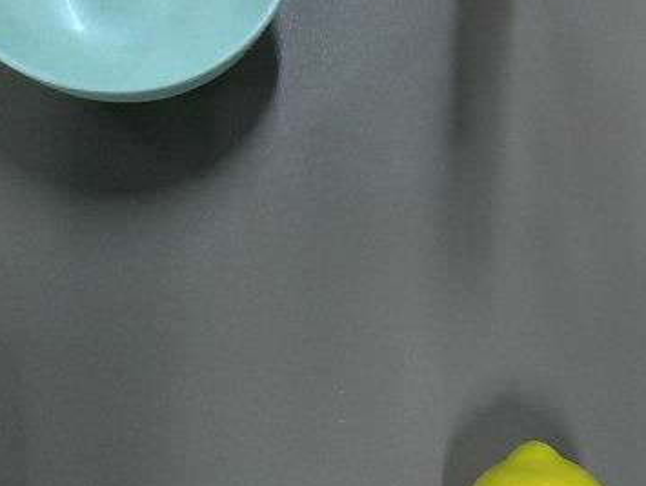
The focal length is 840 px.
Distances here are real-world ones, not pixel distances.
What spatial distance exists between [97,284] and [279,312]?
0.245 feet

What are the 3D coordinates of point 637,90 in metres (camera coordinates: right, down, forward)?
(0.146, -0.071, 0.388)

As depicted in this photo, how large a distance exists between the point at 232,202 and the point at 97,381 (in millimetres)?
92

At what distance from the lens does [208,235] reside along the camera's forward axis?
0.360m

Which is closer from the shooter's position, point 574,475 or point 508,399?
point 574,475

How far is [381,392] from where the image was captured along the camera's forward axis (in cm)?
35.4

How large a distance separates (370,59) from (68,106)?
130mm

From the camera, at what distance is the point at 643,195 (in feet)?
1.245

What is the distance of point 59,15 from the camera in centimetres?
36.4

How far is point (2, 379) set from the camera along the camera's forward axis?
13.54 inches

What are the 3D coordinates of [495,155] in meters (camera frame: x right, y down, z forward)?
(0.077, -0.039, 0.377)

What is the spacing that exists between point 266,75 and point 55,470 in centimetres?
18.6

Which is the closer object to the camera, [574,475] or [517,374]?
[574,475]

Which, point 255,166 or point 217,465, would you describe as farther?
point 255,166

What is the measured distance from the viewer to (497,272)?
36.8cm

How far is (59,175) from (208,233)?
65 millimetres

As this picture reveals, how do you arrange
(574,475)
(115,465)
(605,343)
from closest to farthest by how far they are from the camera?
(574,475) < (115,465) < (605,343)

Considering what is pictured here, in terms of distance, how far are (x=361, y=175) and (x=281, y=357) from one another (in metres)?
0.086

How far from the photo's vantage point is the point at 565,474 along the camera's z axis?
1.011 feet

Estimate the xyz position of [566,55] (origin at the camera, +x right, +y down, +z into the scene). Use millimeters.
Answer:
(112, -86, 388)

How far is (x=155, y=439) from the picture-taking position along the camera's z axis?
13.55 inches

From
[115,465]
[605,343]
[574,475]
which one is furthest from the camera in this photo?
[605,343]

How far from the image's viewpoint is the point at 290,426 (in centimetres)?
34.9
